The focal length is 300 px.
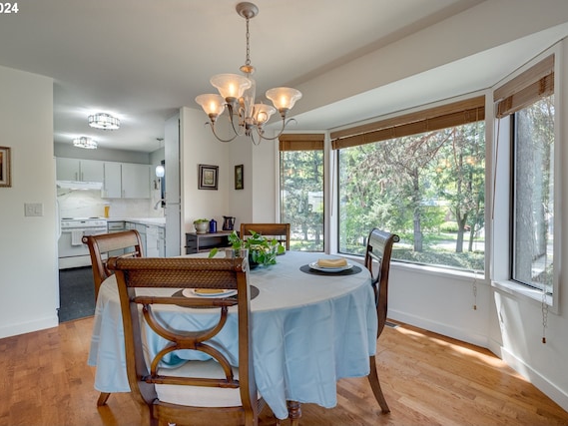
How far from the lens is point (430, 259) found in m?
2.78

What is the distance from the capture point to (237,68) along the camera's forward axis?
2658mm

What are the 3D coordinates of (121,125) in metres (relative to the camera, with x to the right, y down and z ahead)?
(-2.37, -1.28, 4.43)

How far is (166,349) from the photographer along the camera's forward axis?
98 centimetres

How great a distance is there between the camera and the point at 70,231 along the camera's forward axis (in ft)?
16.9

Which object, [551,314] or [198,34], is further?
[198,34]

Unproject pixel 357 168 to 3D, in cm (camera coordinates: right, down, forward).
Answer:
(83, -50, 332)

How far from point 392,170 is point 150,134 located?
3915 mm

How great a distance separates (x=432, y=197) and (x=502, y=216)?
0.60m

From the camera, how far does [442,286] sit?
101 inches

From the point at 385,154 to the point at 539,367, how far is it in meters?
2.09

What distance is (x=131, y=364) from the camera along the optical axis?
97 cm

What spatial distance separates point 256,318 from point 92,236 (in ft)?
3.53

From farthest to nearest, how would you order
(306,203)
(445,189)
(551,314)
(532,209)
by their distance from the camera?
1. (306,203)
2. (445,189)
3. (532,209)
4. (551,314)

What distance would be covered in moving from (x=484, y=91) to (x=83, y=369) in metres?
3.60

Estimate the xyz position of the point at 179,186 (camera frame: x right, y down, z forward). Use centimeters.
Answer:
(-131, -34, 380)

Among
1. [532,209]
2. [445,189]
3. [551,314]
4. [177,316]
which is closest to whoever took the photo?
[177,316]

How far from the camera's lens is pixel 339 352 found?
50.9 inches

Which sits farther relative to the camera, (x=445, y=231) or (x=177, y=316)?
(x=445, y=231)

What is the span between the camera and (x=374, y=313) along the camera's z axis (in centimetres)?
148

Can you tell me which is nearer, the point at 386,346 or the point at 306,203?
the point at 386,346

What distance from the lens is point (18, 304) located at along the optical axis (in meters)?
2.76

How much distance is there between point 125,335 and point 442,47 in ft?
7.70
